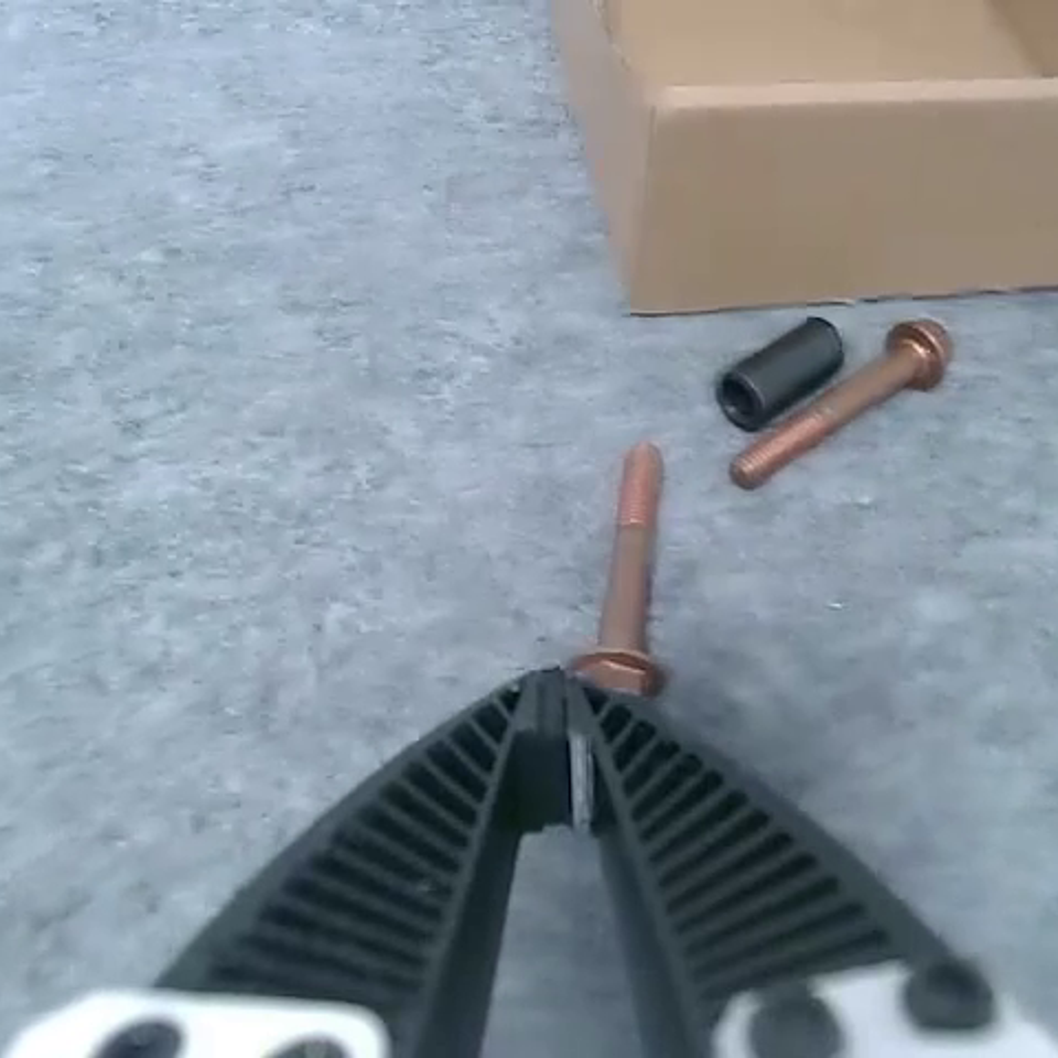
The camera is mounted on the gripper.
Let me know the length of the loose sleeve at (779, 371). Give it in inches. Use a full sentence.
Based on the photo, the length of the loose sleeve at (779, 371) is estimated at 1.5 in.
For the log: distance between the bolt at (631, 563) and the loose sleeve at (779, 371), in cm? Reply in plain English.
Straight-line distance, the bolt at (631, 563) to the loose sleeve at (779, 371): 7.0 cm.
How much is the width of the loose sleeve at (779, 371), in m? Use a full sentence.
Side to side, the width of the loose sleeve at (779, 371) is about 0.018 m.
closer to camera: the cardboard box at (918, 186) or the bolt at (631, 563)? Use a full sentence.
Comparing the cardboard box at (918, 186) and the bolt at (631, 563), the smaller distance from the camera belongs to the bolt.
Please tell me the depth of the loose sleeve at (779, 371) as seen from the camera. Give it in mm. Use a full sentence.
From the lens, the loose sleeve at (779, 371) is about 258 mm away.
